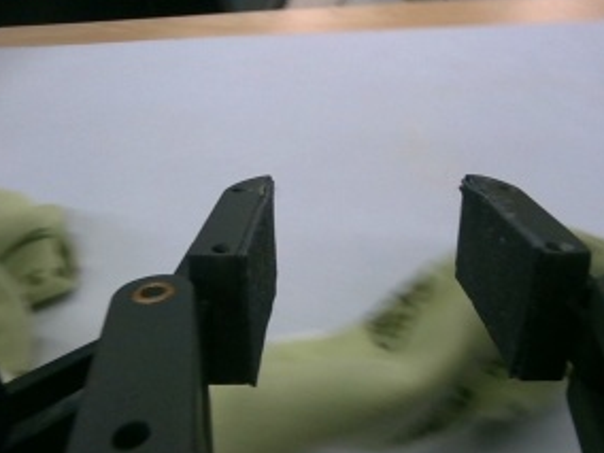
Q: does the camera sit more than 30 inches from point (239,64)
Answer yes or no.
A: no
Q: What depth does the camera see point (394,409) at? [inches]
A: 5.8 inches
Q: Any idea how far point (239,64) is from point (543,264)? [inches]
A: 14.7 inches
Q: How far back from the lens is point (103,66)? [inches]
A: 18.3 inches
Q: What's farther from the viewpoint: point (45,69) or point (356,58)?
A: point (45,69)
